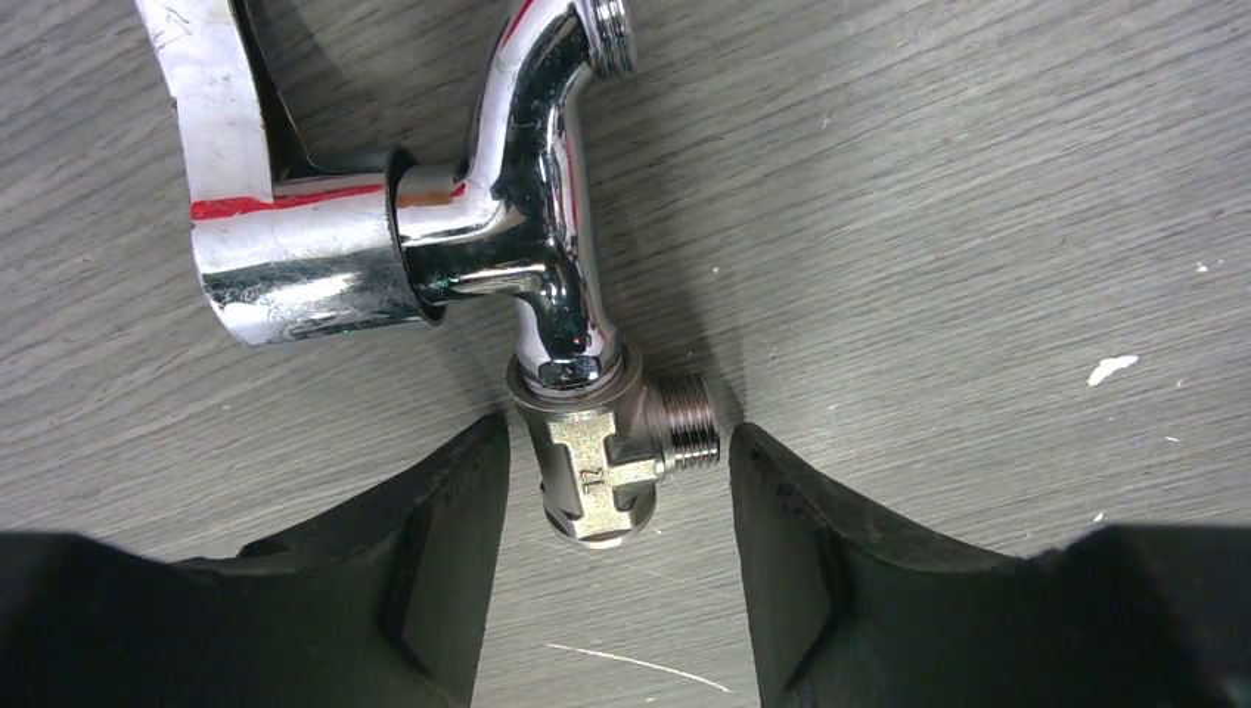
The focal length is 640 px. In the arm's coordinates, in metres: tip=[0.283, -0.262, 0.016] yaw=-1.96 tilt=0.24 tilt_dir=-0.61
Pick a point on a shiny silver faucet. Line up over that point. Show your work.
Shiny silver faucet: pixel (345, 242)
Spot straight below the gripper: (614, 434)
Offset right in the picture ≈ -0.037 m
Offset up in the picture ≈ 0.065 m
Picture right, in the arm's axes = (cos(yaw), sin(yaw)) = (cos(-1.96), sin(-1.96)) = (-0.379, -0.925)
Picture up, in the arm's axes = (-sin(yaw), cos(yaw)) = (0.925, -0.379)
Move = offset right · picture right + offset up · picture up = -0.037 · (-0.379, -0.925) + 0.065 · (0.925, -0.379) = (0.074, 0.010) m
New position = tip + move = (0.283, -0.262) + (0.074, 0.010) = (0.357, -0.252) m
Distance to move = √(0.074² + 0.010²) = 0.075 m
Lined up before the move (within 0.02 m)? 0.075 ≥ 0.02, so no
